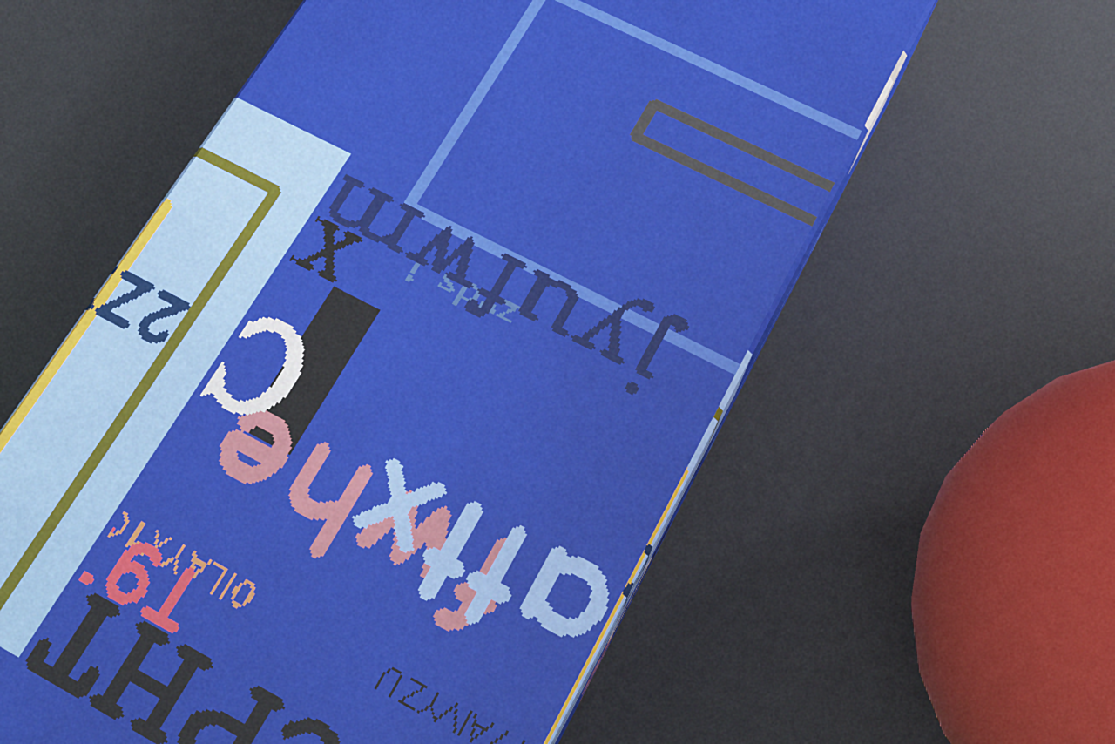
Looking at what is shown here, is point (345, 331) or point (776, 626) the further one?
point (776, 626)

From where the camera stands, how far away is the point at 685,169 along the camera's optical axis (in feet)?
0.656

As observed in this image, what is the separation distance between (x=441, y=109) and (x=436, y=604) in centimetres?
7.4

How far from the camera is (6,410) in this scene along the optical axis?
0.230 metres

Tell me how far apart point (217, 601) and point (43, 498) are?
0.028 m

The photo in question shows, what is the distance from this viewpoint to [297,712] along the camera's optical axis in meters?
0.173

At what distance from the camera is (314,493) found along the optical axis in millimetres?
183

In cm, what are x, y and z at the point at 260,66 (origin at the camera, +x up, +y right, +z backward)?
(4.6, -4.5, -20.5)

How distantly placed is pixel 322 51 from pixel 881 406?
0.110 m

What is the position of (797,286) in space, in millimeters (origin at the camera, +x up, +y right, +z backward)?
(15, 43, -239)

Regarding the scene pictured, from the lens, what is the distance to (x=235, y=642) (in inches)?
6.93

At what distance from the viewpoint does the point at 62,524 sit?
0.181 meters

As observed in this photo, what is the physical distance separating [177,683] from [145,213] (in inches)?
3.93

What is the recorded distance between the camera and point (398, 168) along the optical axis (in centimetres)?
19.9

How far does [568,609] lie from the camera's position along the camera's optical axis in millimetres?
178

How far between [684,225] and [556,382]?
0.031 metres

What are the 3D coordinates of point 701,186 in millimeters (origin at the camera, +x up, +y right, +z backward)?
(27, 21, -199)

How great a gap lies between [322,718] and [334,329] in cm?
5.4

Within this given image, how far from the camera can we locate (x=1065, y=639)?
0.161 m

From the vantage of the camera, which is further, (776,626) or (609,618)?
(776,626)

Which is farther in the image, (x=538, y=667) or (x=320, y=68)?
(x=320, y=68)
